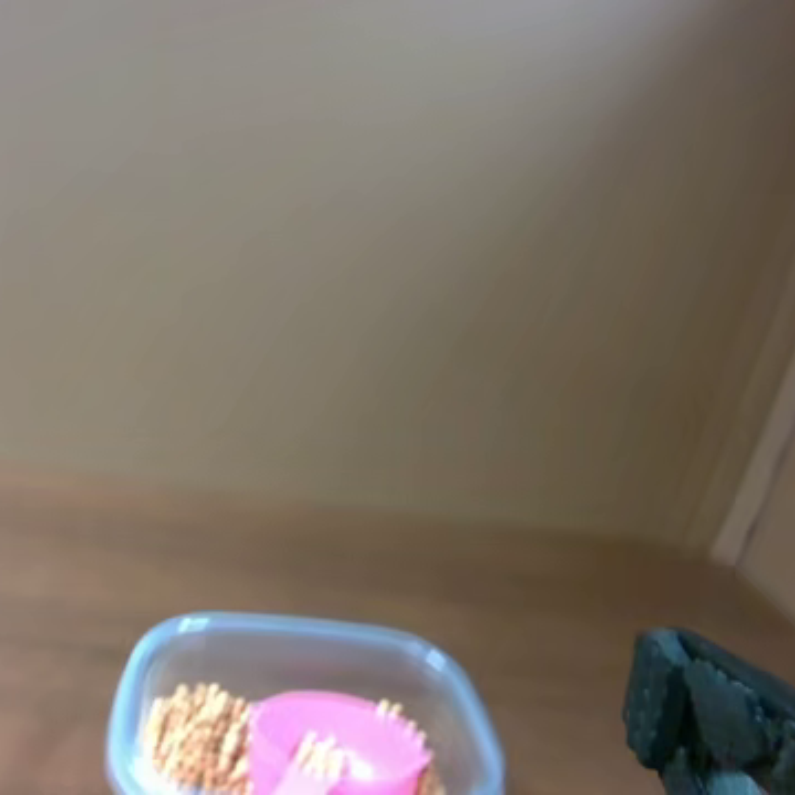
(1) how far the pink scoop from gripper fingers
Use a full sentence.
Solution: Distance from the claw tips to the pink scoop is estimated at 26.0cm.
